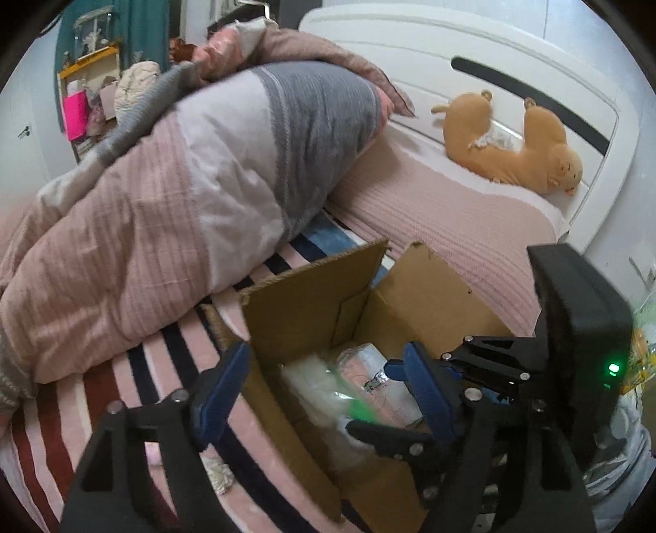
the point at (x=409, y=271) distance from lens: 0.233 meters
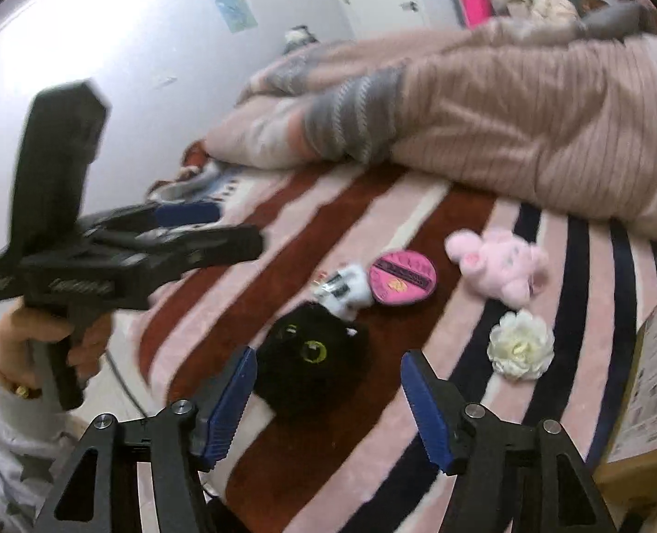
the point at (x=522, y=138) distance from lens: 0.266 meters
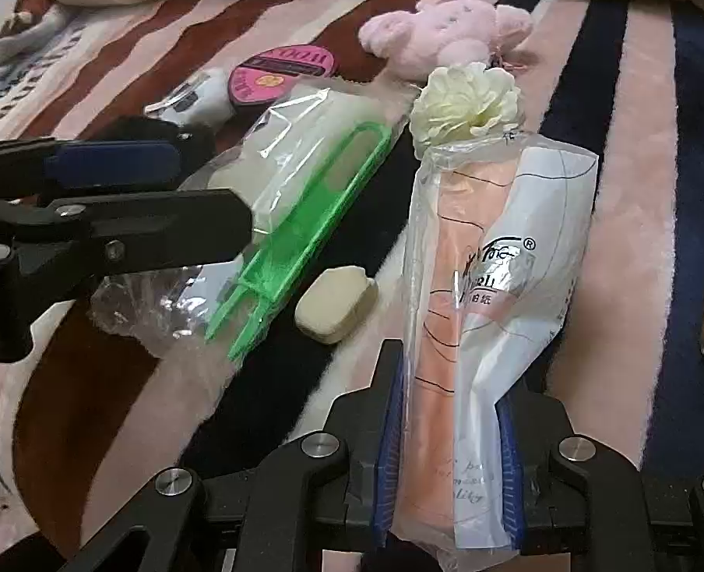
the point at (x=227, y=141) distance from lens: 0.261 meters
